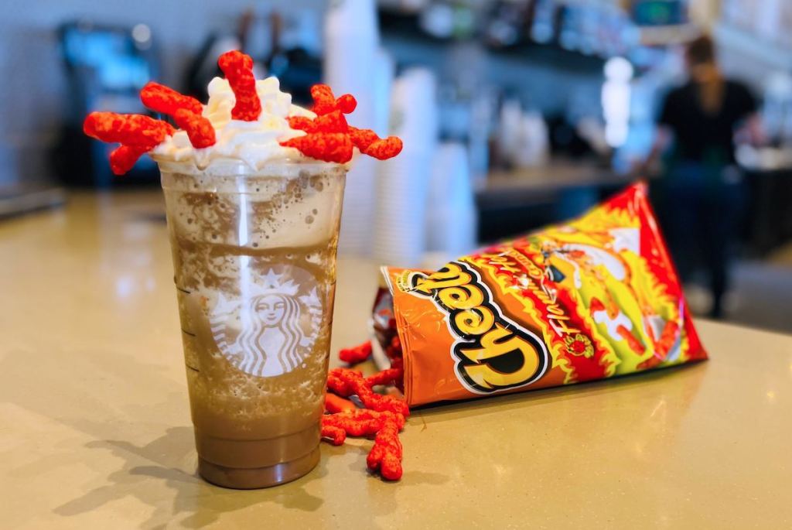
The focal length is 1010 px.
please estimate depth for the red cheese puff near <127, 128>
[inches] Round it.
20
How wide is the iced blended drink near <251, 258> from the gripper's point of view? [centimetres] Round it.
8
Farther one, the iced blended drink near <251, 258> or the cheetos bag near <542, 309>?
cheetos bag
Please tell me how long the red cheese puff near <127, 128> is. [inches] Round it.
2
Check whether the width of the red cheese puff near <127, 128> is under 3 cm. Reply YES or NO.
YES.
